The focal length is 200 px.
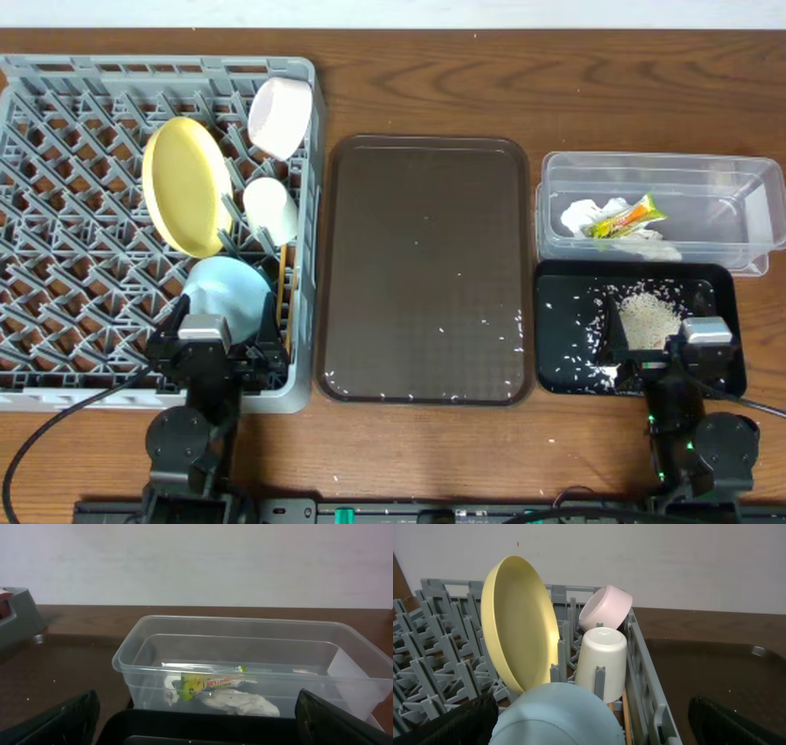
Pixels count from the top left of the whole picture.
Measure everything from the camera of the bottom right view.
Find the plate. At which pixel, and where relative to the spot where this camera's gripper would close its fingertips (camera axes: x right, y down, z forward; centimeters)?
[519, 625], offset (-10.0, -4.8, 18.5)

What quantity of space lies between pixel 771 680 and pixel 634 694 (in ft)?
0.968

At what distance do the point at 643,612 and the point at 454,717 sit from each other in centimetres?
57.0

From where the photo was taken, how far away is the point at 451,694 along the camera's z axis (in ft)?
0.949

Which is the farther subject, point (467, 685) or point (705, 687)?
point (705, 687)

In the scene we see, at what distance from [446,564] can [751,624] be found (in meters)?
0.891

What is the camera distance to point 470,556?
55.9 centimetres

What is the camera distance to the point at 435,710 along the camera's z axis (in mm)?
186

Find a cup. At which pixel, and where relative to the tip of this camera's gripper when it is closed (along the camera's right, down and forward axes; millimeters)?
[602,662], offset (15, 1, 156)

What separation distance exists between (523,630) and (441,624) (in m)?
0.167

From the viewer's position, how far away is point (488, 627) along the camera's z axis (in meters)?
0.182

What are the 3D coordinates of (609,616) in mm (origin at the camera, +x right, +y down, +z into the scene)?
(32, -33, 349)

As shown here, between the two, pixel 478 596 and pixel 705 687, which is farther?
pixel 478 596

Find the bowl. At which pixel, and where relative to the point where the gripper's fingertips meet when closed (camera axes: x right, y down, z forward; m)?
(559, 714), offset (-0.021, 0.022, 0.044)

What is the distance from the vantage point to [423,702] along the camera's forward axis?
0.596ft

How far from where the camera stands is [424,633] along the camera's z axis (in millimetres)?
403

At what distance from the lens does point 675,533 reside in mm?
519

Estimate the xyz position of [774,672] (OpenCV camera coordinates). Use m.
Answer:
(0.350, 0.072, 0.377)

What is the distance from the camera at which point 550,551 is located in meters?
0.549

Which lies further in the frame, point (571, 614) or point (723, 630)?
point (723, 630)
